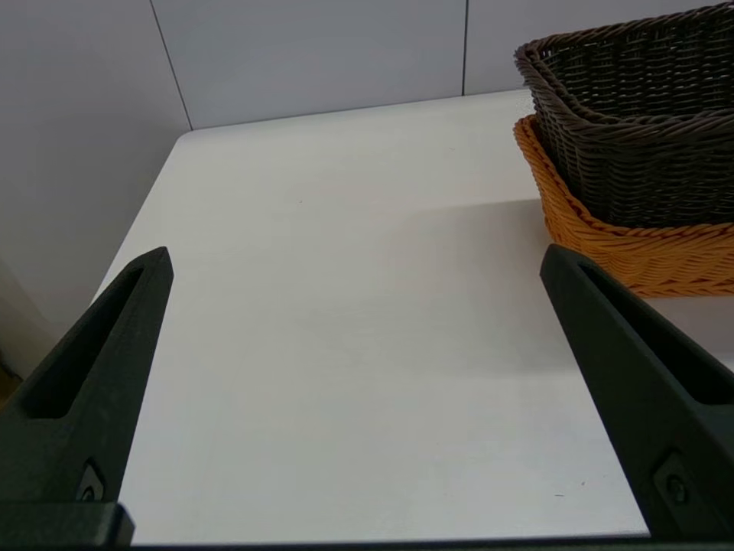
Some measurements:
The spot at pixel <691, 305> — depth, in inches? Use a full sentence.

The camera sees the spot at pixel <691, 305> at a depth of 15.4 inches.

Can you tell how far the baskets seen at <664, 138> is from the camera, in inches? Use a full sentence.

From the viewpoint of this photo, the baskets seen at <664, 138> is 11.6 inches away.

distance from the baskets seen at <664, 138> to the spot at pixel <88, 76>, in inches? Use a full sentence.

Measured point to point, the baskets seen at <664, 138> and the spot at pixel <88, 76> are 27.7 inches apart.

How far back is the spot at pixel <191, 339> relative to the spot at pixel <599, 150>, as seen by the camera, in inches? Use a full sentence.

The extra depth of the spot at pixel <191, 339> over the spot at pixel <599, 150> is 3.3 inches.

Please report the distance between the lens and the spot at pixel <610, 200>. Measure in inches. Use a full sentence.

From the lens, the spot at pixel <610, 200> is about 13.2 inches away.

Between the spot at pixel <88, 76> and the spot at pixel <333, 324>, which is at greater depth? Use a full sentence.

From the camera's viewpoint, the farther of the spot at pixel <88, 76> and the spot at pixel <333, 324> is the spot at pixel <88, 76>.

